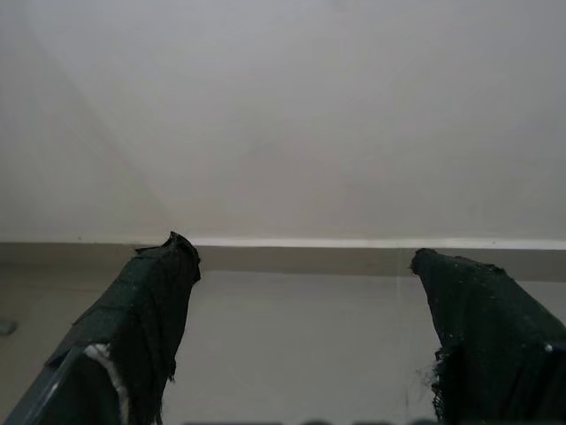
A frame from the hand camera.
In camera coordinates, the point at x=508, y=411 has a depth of 0.064 m.
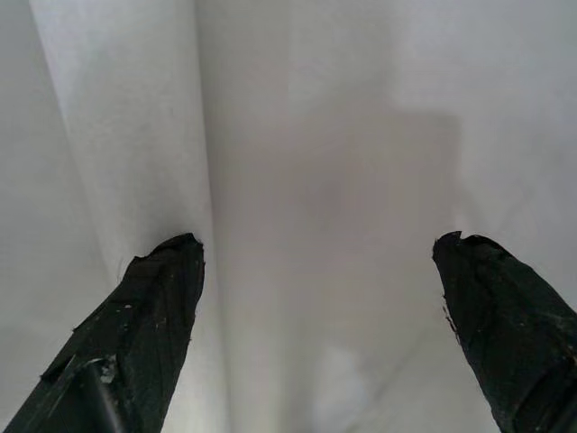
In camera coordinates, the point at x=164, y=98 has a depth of 0.085 m.
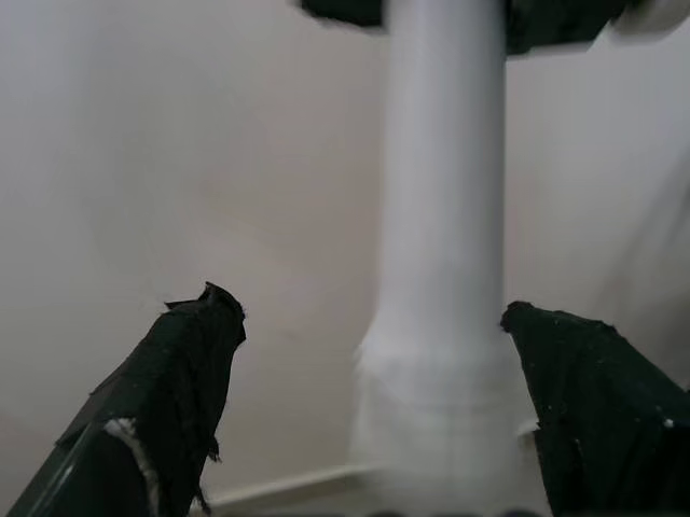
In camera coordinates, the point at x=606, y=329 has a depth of 0.078 m.
